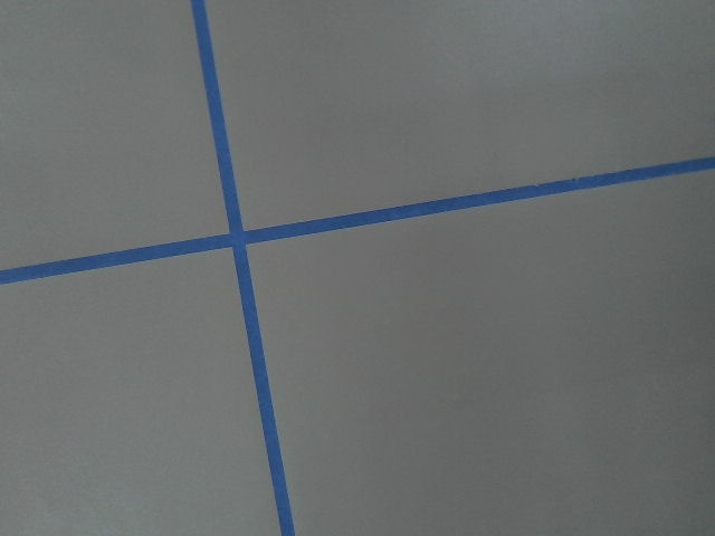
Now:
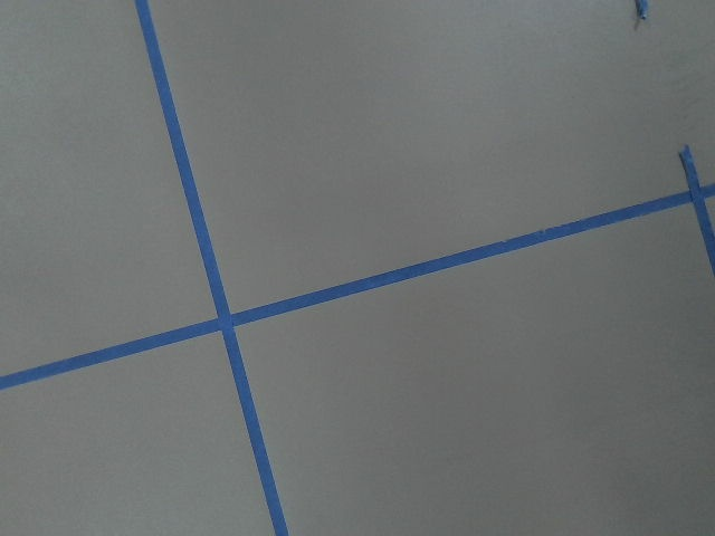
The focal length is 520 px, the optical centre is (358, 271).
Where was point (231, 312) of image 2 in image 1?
[245, 229]
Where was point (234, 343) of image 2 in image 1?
[244, 261]
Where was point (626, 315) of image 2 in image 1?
[648, 274]
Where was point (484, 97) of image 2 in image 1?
[531, 32]
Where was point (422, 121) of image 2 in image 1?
[466, 49]
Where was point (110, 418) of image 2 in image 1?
[102, 329]
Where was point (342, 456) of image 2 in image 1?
[347, 390]
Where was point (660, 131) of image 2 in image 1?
[702, 91]
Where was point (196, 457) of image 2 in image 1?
[192, 378]
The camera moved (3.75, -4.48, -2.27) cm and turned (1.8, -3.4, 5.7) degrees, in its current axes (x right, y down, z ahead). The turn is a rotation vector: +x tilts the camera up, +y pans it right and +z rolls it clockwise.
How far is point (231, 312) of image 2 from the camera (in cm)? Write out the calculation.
Same point in image 1: (245, 229)
Lens distortion: small
Corrected for the turn = (245, 229) rotated by (-1.8, 3.4, -5.7) degrees = (274, 256)
Disparity in y = 256 - 312 = -56 px
Pixels from centre = 256 - 271 = -15 px
Depth = (focal length * move down - pixels from centre * move ahead) / disparity = (520 * (-4.48) - (-15) * (-2.27)) / (-56) = (-2329.6 - 34.05) / (-56) = -2363.65 / (-56) = 42.2 cm
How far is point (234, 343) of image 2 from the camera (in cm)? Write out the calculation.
Same point in image 1: (244, 261)
Lens distortion: small
Corrected for the turn = (244, 261) rotated by (-1.8, 3.4, -5.7) degrees = (276, 287)
Disparity in y = 287 - 343 = -56 px
Pixels from centre = 287 - 271 = 16 px
Depth = (focal length * move down - pixels from centre * move ahead) / disparity = (520 * (-4.48) - 16 * (-2.27)) / (-56) = (-2329.6 - (-36.32)) / (-56) = -2293.28 / (-56) = 41.0 cm
